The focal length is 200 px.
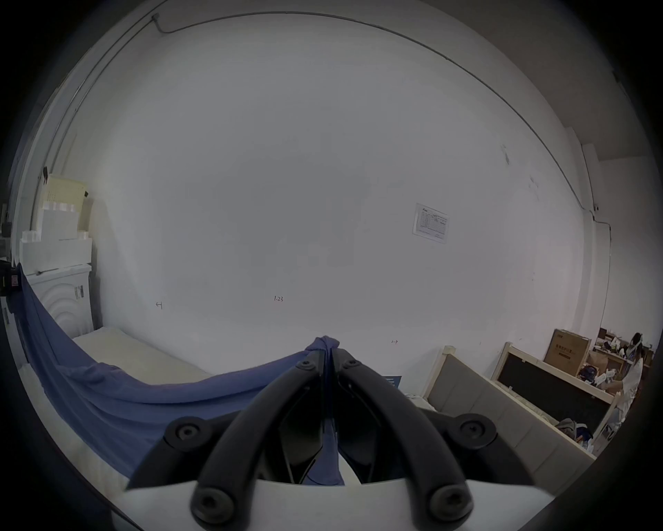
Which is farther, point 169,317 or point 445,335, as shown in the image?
point 445,335

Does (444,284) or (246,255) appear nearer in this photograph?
(246,255)

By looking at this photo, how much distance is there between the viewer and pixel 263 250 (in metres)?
0.845

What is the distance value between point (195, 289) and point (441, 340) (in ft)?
4.551

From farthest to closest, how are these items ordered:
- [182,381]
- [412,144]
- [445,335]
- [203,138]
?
1. [445,335]
2. [412,144]
3. [203,138]
4. [182,381]

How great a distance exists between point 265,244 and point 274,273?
0.436 feet

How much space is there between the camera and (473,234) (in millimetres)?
1027

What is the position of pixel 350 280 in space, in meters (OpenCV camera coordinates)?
(0.087, 0.066, 0.920)

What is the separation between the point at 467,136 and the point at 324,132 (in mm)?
1064

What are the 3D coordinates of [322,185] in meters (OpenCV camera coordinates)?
(-0.044, -0.377, 0.868)

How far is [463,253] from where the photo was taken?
1019 mm

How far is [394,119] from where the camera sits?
90.3 cm

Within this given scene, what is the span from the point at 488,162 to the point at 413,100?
72.0cm

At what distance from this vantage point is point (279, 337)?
2.883ft

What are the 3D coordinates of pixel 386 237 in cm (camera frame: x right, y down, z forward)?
(26.9, -14.1, 93.6)

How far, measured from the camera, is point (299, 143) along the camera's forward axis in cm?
83.0

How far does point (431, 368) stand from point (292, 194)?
1.257 metres

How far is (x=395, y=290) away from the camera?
96.1 centimetres

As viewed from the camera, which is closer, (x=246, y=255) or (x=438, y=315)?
(x=246, y=255)

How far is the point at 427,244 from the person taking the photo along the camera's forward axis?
3.203 feet

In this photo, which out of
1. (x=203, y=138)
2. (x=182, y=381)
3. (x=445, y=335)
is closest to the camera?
(x=182, y=381)

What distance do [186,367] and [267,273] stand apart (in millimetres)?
682

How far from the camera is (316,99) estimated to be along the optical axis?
2.683ft
